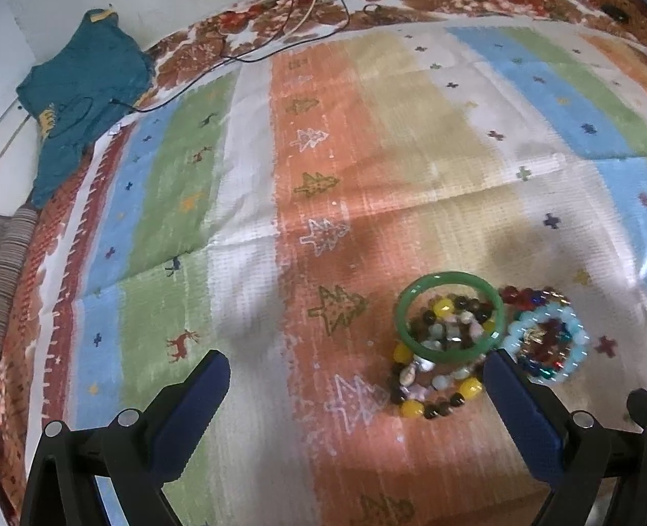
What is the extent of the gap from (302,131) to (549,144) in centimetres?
27.1

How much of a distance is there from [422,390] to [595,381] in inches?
5.14

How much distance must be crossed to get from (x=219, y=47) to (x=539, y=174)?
0.67 metres

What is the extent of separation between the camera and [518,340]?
0.558ft

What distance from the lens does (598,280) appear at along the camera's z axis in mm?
174

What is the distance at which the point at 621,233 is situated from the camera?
0.18m

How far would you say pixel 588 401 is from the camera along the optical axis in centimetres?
14.1

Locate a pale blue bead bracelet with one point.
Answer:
(550, 338)

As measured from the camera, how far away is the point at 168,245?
0.30 metres

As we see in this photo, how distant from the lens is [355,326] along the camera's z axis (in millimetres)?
213

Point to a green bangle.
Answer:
(448, 317)

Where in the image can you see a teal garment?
[80,88]

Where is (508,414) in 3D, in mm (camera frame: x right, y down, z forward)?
(60, 50, 81)

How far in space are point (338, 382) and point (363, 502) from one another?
0.271 feet

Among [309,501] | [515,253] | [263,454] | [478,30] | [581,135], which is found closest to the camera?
[309,501]

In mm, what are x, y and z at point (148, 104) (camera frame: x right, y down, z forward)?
(-379, -330, 527)

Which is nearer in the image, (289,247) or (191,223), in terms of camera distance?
(289,247)

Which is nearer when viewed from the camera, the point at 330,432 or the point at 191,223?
the point at 330,432

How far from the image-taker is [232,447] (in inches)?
7.29

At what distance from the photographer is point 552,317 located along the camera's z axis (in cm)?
16.9

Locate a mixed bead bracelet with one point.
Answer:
(432, 389)
